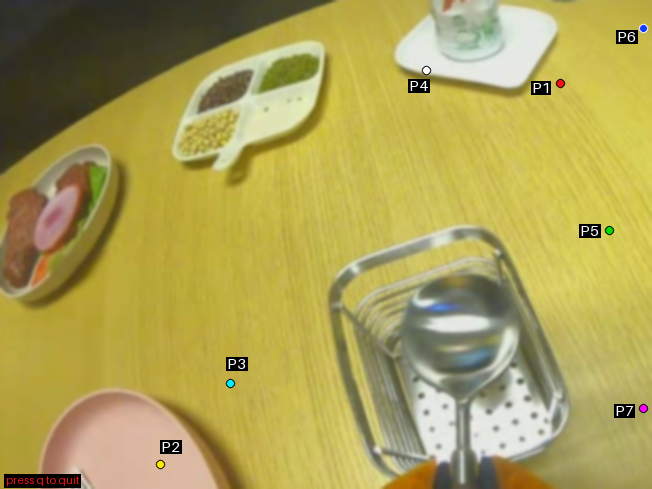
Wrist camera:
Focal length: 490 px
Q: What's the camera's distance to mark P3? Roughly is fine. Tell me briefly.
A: Around 315 mm.
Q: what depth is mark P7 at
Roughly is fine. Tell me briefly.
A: Looks like 207 mm.
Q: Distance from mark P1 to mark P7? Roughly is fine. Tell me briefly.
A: About 308 mm apart.
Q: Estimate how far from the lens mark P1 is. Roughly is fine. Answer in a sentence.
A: The camera is 359 mm from mark P1.
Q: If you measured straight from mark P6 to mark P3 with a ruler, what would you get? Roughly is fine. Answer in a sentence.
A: They're about 523 mm apart.
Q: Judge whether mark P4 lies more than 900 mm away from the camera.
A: nope
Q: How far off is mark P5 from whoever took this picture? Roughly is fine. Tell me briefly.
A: Close to 272 mm.
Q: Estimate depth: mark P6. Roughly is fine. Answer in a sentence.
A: Its depth is about 370 mm.
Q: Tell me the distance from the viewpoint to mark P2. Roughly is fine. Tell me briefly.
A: Estimated at 288 mm.
